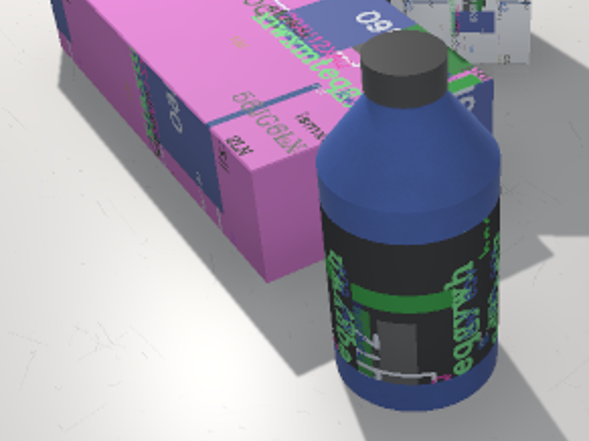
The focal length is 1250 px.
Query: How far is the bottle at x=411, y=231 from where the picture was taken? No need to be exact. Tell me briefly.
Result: 43 cm or so.
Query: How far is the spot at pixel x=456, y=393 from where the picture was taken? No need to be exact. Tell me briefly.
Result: 48 cm or so.
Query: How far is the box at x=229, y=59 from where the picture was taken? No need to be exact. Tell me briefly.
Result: 59 cm or so.
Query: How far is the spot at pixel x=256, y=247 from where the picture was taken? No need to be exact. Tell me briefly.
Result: 55 cm or so.
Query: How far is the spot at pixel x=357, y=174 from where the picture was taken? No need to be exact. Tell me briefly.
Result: 43 cm or so.
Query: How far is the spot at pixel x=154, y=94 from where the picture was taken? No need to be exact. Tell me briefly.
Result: 60 cm or so.
